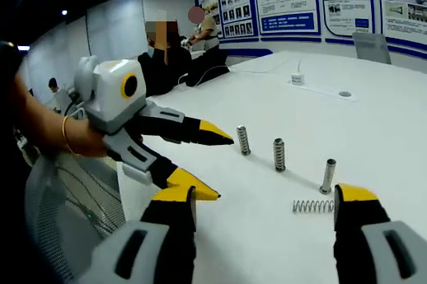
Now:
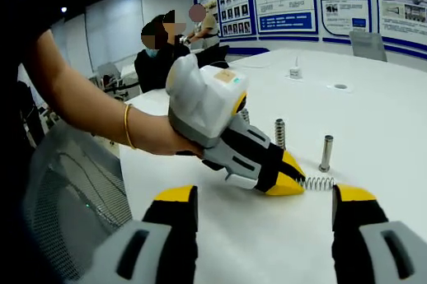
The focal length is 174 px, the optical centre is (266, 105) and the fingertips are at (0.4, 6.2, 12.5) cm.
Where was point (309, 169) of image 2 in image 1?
[310, 191]
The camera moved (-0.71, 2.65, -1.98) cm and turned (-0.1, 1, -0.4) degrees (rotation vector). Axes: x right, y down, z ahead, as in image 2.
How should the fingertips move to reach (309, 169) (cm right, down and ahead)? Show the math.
Same point in image 1: (310, 191)
Lens distortion: too large to triangulate
Depth by eye ~ 23.5 cm
Right of the camera ~ 6.3 cm
Down from the camera ~ 9.4 cm
From the fingertips = (right, down, depth) - fingertips = (6.3, 9.4, 23.5) - (0.4, 6.2, 12.5) = (5.9, 3.2, 11.0) cm
Between the fingers? no
